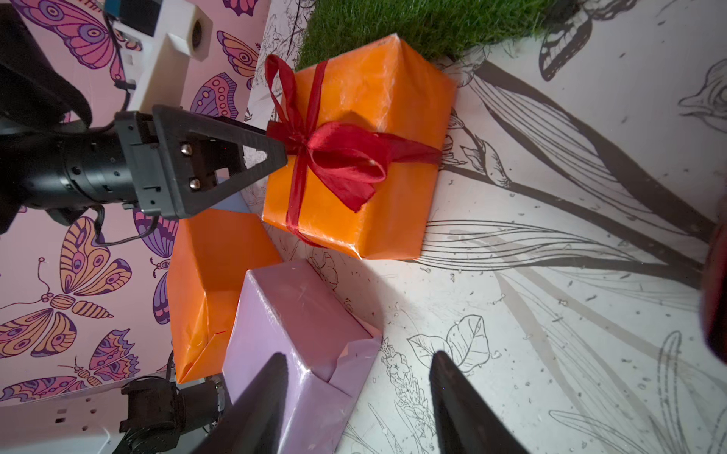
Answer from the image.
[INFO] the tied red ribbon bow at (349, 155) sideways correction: 0.2 inches left.
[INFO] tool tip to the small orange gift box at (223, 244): 11.9 inches.
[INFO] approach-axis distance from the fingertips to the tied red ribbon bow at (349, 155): 3.6 inches.
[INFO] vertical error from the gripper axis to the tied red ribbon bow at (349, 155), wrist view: 2.1 inches up.
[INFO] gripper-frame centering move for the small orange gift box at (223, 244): 7.1 inches left, 3.5 inches down.
